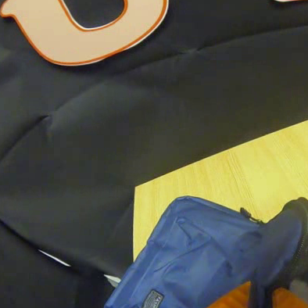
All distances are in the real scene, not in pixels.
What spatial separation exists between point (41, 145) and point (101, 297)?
1.630ft

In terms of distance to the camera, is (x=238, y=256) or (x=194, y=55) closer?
(x=238, y=256)

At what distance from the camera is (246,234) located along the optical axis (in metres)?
0.347

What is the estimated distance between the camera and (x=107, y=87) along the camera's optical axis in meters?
0.518

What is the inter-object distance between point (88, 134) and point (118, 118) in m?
0.088

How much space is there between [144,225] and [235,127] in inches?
14.57

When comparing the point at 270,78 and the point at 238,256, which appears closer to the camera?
the point at 238,256

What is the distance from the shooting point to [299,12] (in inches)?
14.39

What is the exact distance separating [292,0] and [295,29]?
0.081 m

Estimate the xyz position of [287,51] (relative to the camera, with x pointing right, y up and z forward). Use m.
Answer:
(0.255, 0.262, 0.440)

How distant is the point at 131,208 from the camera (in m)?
0.762

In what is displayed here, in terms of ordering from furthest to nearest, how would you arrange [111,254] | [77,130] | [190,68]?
[111,254], [77,130], [190,68]

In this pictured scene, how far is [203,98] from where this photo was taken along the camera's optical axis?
54.2cm

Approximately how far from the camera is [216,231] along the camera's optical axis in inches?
14.86

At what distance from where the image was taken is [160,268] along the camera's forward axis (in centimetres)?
37.3

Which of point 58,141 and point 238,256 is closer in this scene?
point 238,256

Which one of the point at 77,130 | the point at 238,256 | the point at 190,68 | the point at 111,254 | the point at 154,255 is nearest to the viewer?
the point at 238,256

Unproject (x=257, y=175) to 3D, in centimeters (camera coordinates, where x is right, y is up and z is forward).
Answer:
(24.4, -5.6, 55.2)

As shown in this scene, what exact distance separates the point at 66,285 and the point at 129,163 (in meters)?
0.418

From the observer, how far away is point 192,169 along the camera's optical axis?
2.260ft

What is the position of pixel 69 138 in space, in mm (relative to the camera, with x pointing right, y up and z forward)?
(-210, 46, 592)

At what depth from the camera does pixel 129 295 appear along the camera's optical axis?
35.8 centimetres

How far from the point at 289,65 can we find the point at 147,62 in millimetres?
304
